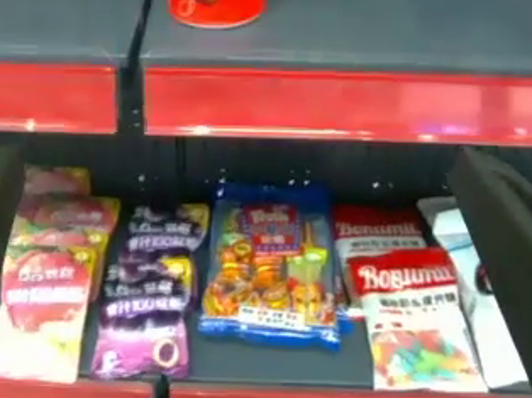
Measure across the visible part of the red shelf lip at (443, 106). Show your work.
Real span ~ 3.9 cm
Edge pixels: (443, 141), (444, 75)
Span in the image = sqrt((444 - 443)**2 + (141 - 75)**2) = 66 px
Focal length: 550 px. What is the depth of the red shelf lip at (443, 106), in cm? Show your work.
Distance = focal length * real span / span in the image = 550 * 3.9 / 66 = 32.5 cm
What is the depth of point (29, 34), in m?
0.350
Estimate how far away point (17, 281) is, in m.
0.682
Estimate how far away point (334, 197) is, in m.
0.807
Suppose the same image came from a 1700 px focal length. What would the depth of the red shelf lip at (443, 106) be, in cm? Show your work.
Distance = focal length * real span / span in the image = 1700 * 3.9 / 66 = 100.5 cm
